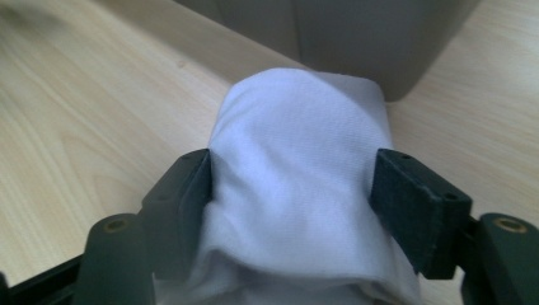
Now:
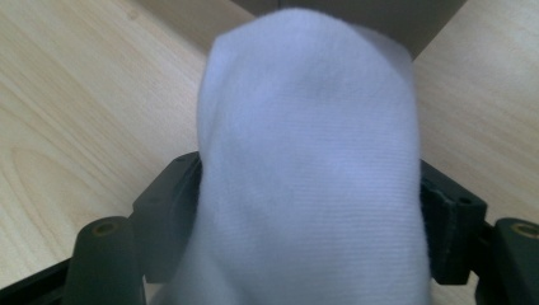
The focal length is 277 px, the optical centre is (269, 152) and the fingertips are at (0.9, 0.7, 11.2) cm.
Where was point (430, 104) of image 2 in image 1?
[446, 113]
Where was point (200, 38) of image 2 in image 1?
[236, 77]
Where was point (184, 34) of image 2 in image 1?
[223, 75]
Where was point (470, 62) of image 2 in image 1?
[484, 72]
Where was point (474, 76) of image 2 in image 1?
[489, 84]
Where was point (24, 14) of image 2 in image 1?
[101, 73]
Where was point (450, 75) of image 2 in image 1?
[464, 85]
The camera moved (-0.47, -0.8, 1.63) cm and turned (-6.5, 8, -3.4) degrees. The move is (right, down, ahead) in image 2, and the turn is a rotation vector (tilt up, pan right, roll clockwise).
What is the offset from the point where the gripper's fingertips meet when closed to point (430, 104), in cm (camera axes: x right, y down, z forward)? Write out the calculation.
In image 1: (446, 113)
Lens distortion: small
With the camera's turn undone = (446, 113) rotated by (6.5, -8, 3.4) degrees = (401, 93)
Disparity in x = 401 − 430 = -29 px
Pixels from centre = 401 − 269 = 132 px
Depth = (focal length × move right − pixels from centre × move ahead) ÷ disparity = (277 × (-0.47) − 132 × 1.63) ÷ (-29) = (-130.19 − 215.16) ÷ (-29) = -345.35 ÷ (-29) = 11.9 cm
Right of the camera = (x − centre x) × depth ÷ focal length = (430 − 269) × 11.9 ÷ 277 = 6.9 cm
Down from the camera = (y − centre y) × depth ÷ focal length = (104 − 152) × 11.9 ÷ 277 = -2.1 cm
Offset = (right, down, depth) − fingertips = (6.9, -2.1, 11.9) − (0.9, 0.7, 11.2) = (6.0, -2.8, 0.7) cm
Is that point where the fingertips would close? no
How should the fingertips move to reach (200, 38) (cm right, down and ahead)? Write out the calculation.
In image 1: (236, 77)
Lens distortion: small
With the camera's turn undone = (236, 77) rotated by (6.5, -8, 3.4) degrees = (200, 36)
Disparity in y = 36 − 38 = -2 px, too small to triangulate
Depth by eye ≈ 13.3 cm
Right of the camera = (x − centre x) × depth ÷ focal length = (200 − 269) × 13.3 ÷ 277 = -3.3 cm
Down from the camera = (y − centre y) × depth ÷ focal length = (38 − 152) × 13.3 ÷ 277 = -5.5 cm
Offset = (right, down, depth) − fingertips = (-3.3, -5.5, 13.3) − (0.9, 0.7, 11.2) = (-4.2, -6.2, 2.1) cm
Is that point where the fingertips would close? no
